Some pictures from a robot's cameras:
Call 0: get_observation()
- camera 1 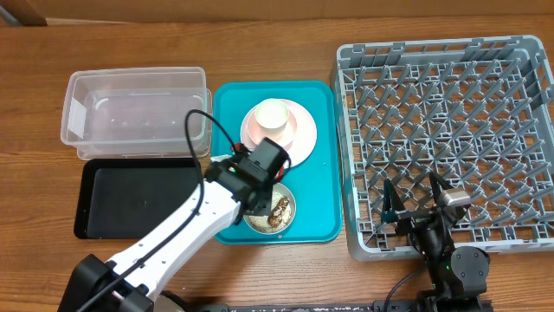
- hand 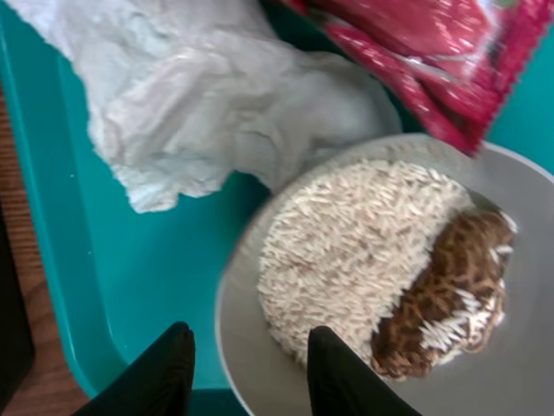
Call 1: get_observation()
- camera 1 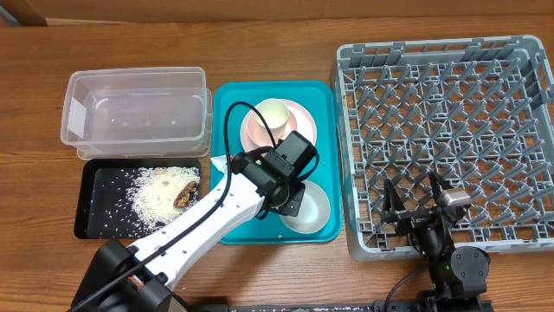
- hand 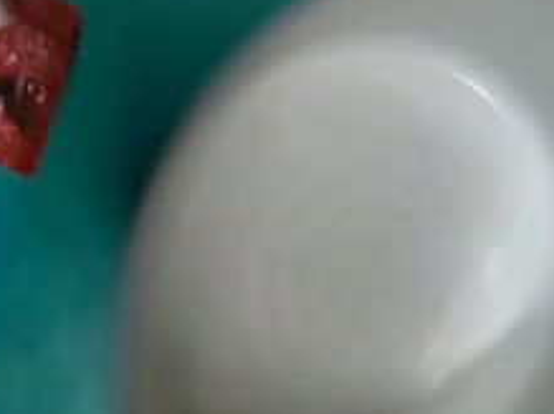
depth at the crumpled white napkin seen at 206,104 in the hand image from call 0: 12.9 centimetres
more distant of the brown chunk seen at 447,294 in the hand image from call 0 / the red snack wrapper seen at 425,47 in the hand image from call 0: The brown chunk
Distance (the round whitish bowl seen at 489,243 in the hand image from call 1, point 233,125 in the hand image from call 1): 5.8 centimetres
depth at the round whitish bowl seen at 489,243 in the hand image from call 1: 17.2 centimetres
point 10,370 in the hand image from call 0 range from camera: 16.2 centimetres
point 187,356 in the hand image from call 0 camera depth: 8.9 centimetres
